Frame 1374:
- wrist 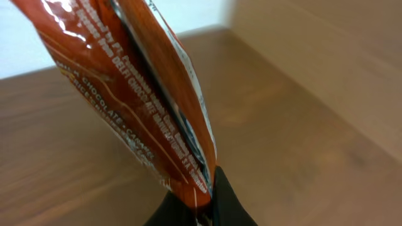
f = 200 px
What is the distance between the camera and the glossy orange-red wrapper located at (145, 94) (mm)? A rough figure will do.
62

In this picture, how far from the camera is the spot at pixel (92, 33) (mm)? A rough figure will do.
53

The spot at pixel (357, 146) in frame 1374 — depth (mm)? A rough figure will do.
444

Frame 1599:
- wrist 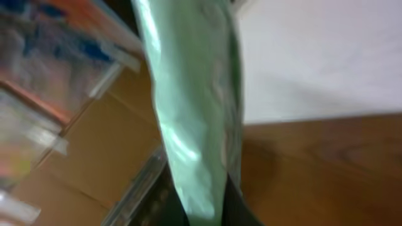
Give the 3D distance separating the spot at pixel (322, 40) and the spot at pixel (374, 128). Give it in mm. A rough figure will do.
213

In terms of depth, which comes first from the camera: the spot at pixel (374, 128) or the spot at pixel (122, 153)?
spot at pixel (374, 128)

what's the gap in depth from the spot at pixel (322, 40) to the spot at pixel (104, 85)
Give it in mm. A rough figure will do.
511

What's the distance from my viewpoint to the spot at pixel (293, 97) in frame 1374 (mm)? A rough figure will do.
526

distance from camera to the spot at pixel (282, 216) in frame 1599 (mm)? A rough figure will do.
456

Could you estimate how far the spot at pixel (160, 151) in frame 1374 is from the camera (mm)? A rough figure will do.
70

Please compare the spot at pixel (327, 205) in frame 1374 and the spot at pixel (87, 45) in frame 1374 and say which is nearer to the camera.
spot at pixel (87, 45) in frame 1374

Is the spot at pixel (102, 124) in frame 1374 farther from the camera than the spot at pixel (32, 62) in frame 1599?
no

